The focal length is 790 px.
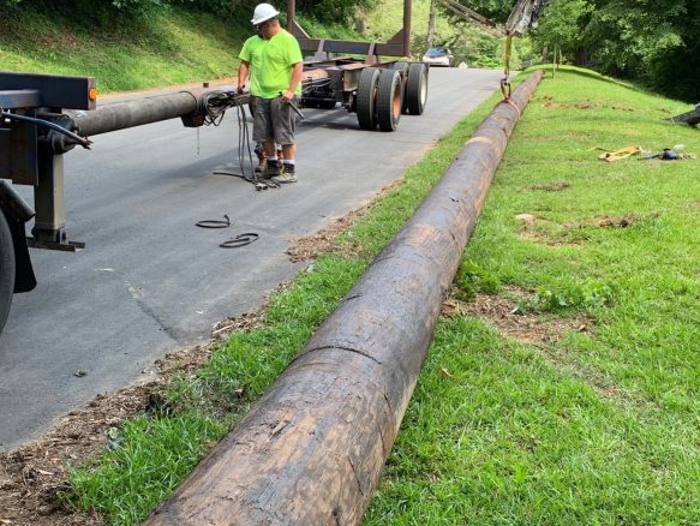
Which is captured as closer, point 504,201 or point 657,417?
point 657,417

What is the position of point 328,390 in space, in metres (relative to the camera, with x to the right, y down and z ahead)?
(-0.07, 0.45, 2.84)

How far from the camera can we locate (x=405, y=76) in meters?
14.2

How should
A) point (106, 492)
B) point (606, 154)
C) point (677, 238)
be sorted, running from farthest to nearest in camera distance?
1. point (606, 154)
2. point (677, 238)
3. point (106, 492)

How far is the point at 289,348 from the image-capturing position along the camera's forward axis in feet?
13.7

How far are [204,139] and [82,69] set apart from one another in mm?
7563

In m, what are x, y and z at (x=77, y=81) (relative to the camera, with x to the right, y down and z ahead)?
(-1.55, -1.05, 4.77)

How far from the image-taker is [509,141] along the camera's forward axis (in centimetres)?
1186

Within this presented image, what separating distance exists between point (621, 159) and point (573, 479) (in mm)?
7856

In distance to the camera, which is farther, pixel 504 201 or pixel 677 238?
pixel 504 201

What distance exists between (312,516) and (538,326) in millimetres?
2565

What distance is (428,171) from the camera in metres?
9.26

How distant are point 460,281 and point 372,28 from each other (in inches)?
1746

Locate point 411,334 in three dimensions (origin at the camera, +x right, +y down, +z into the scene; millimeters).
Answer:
(283, 325, 3615)

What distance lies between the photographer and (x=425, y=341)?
3818 millimetres

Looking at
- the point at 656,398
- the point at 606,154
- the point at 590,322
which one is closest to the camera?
the point at 656,398

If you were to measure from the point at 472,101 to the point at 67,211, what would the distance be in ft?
45.5

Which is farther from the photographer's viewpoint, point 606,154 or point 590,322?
point 606,154

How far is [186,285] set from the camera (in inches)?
212

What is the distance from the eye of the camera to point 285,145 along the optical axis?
873 centimetres

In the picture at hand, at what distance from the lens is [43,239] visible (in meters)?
4.78

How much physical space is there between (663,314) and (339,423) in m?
2.70

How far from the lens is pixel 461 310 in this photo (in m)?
4.80
